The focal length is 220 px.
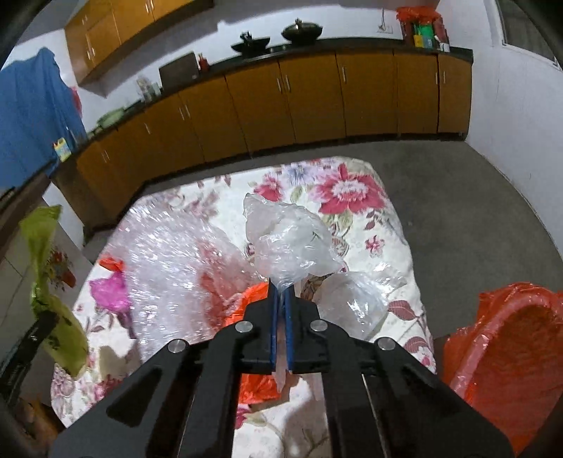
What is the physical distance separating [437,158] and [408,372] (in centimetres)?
167.1

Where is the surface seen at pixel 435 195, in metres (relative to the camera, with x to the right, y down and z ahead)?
(0.856, -0.184, 0.968)

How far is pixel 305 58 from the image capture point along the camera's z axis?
109.8 cm

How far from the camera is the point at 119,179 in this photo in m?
1.510

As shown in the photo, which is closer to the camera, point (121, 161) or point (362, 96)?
point (362, 96)

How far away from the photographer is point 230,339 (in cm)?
7.0

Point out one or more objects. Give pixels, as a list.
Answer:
- orange bag-lined container (507, 352)
- clear plastic bag (285, 236)

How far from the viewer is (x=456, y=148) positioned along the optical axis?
4.109 ft

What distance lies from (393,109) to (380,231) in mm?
1528

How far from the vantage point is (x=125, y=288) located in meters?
0.222

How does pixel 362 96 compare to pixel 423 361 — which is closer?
pixel 423 361

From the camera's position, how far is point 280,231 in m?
0.140

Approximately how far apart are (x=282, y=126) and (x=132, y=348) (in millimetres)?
1570

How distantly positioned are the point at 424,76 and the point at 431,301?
1512mm

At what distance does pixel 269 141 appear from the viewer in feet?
5.100

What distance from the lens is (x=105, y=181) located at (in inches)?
53.34

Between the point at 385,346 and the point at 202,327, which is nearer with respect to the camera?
the point at 385,346

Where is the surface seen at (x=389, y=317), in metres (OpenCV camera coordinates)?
(0.100, 0.082, 0.170)
